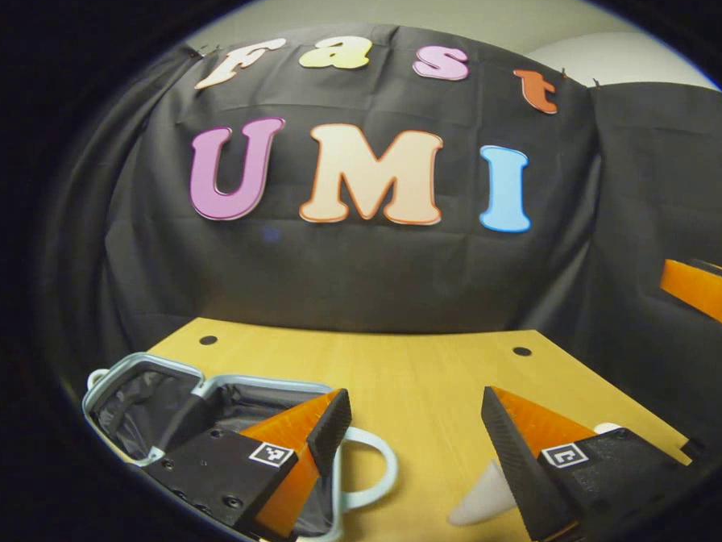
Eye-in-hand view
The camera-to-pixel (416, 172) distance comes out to 0.586 metres.
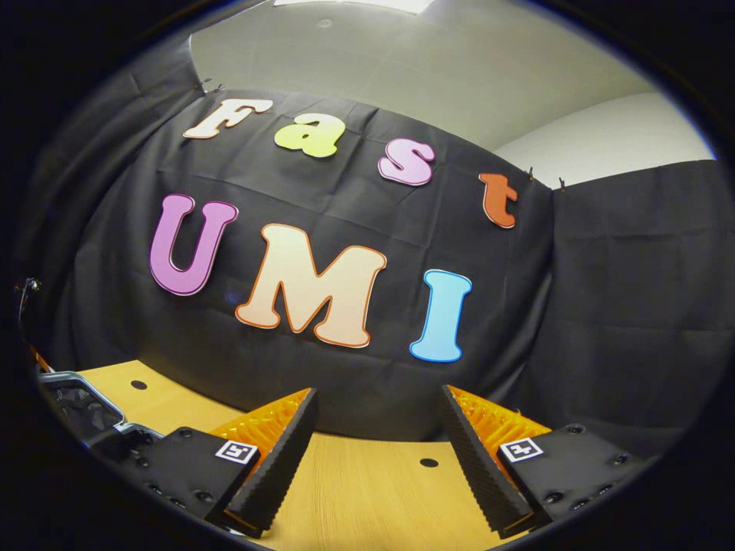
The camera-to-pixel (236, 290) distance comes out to 0.553 metres.
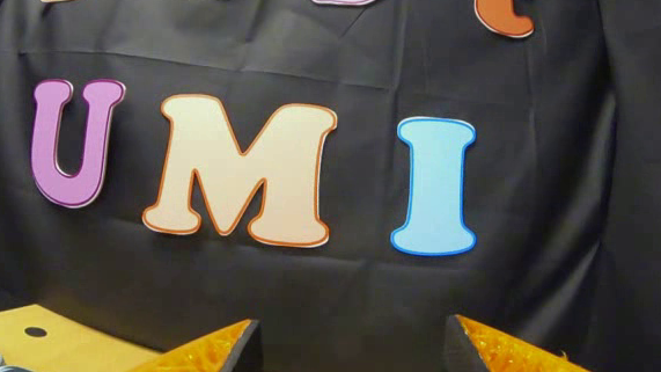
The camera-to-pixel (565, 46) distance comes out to 0.748 metres.
